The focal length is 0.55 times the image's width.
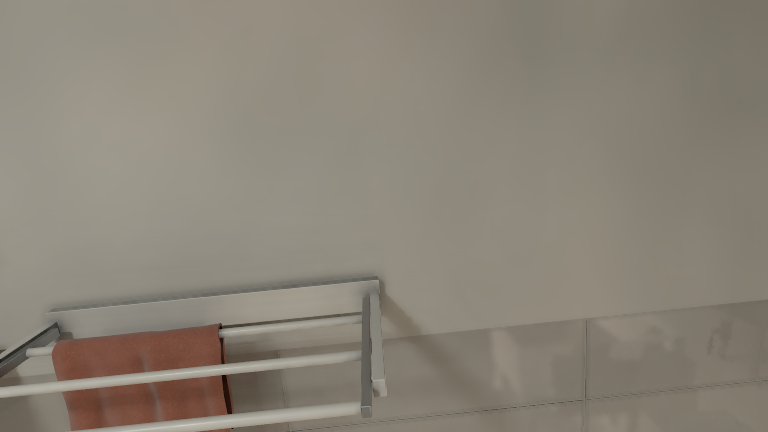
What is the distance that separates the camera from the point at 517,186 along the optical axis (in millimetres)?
777

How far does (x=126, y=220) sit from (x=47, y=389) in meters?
0.289

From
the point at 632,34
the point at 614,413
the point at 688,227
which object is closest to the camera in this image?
the point at 632,34

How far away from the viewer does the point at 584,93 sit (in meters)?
0.745

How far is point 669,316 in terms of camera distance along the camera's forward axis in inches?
33.38

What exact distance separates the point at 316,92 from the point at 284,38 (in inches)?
3.87

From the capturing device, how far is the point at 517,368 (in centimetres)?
85.9

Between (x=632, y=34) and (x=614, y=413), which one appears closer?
(x=632, y=34)

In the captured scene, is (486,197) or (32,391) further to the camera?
(486,197)

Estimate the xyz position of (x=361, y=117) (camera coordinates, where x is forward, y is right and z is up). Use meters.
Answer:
(0.738, -0.039, 0.169)

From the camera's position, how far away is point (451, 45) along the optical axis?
0.719 metres

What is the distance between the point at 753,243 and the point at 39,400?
1402 millimetres

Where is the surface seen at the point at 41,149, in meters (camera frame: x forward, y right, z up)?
(0.728, -0.579, 0.112)

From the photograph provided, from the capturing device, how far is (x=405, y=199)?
30.44 inches

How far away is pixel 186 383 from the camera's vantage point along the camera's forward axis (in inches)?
27.66

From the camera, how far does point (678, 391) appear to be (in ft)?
2.911

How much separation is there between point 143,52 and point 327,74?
0.981ft

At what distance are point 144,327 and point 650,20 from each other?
103.3cm

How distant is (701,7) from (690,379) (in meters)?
0.709

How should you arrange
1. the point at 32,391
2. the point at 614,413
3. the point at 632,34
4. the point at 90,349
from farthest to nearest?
1. the point at 614,413
2. the point at 632,34
3. the point at 90,349
4. the point at 32,391

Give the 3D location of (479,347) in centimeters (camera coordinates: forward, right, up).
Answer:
(84.5, 18.7, -25.8)

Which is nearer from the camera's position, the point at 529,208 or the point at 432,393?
the point at 529,208

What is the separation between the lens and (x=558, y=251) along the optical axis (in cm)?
80.8
